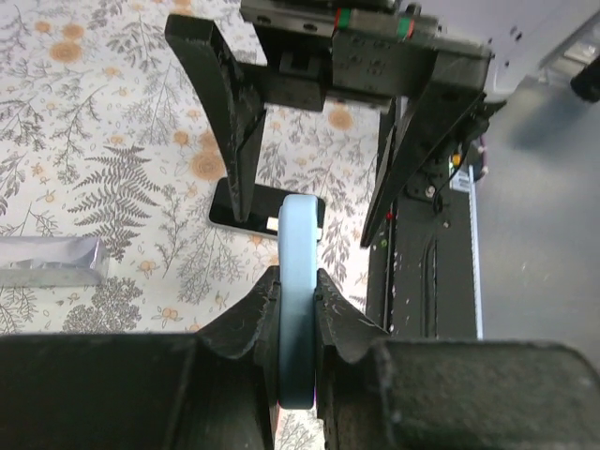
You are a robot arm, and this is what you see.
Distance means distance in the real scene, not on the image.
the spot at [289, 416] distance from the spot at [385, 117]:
46 cm
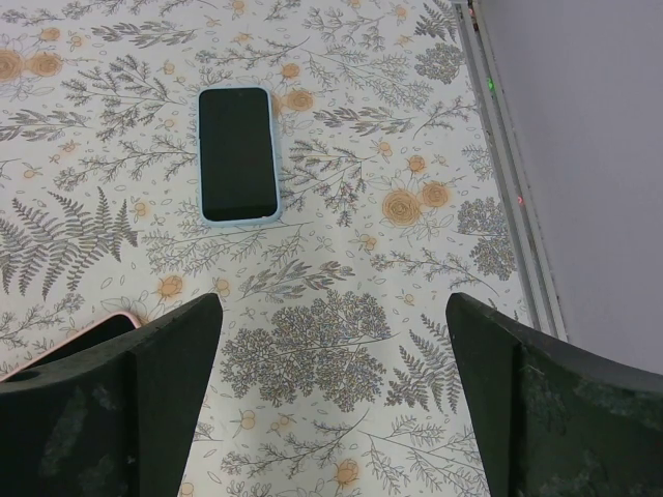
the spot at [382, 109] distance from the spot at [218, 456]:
38 cm
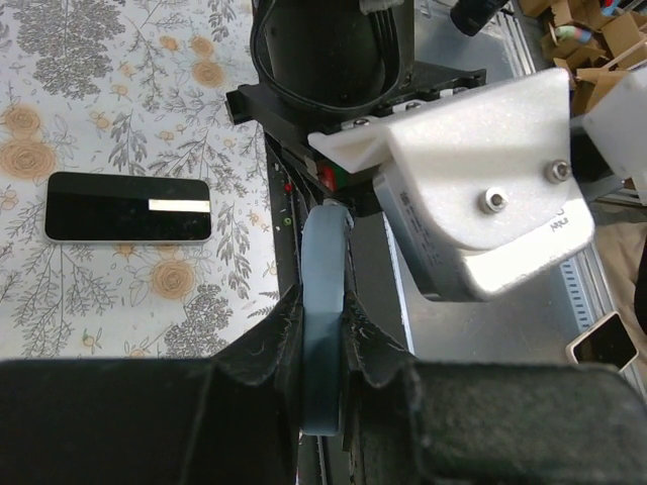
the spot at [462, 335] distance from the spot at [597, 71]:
280 cm
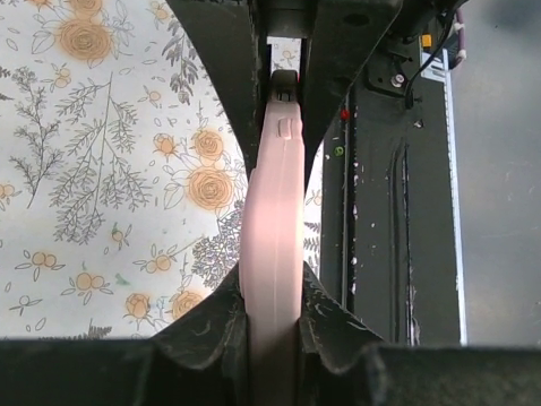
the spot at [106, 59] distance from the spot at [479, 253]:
42 cm
